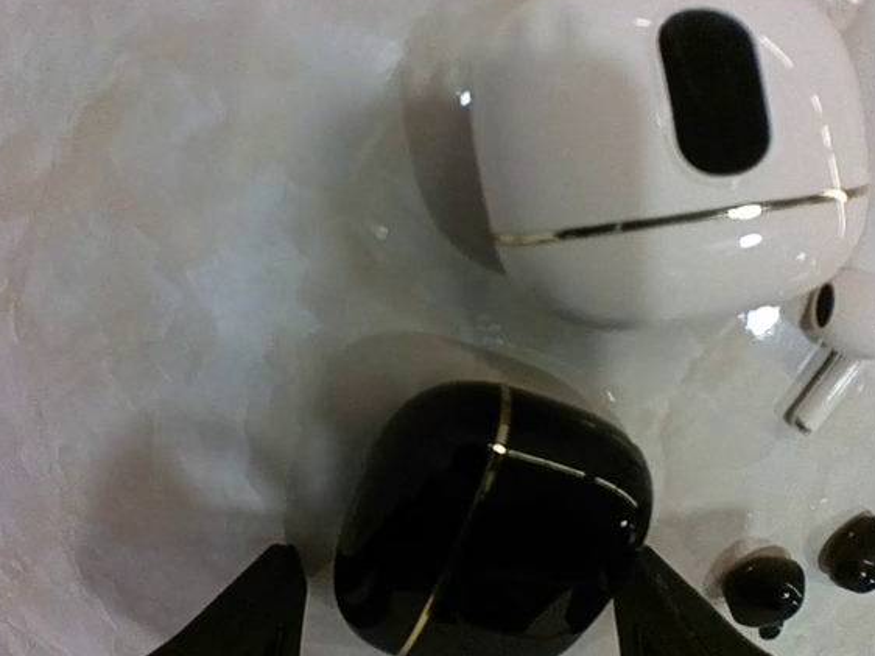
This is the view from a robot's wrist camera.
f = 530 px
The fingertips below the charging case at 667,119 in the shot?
Yes.
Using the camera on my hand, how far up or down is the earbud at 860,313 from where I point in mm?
56 mm up.
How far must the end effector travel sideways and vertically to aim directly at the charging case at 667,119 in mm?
22 mm to the right, then 83 mm up.
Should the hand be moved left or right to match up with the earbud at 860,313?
Right.
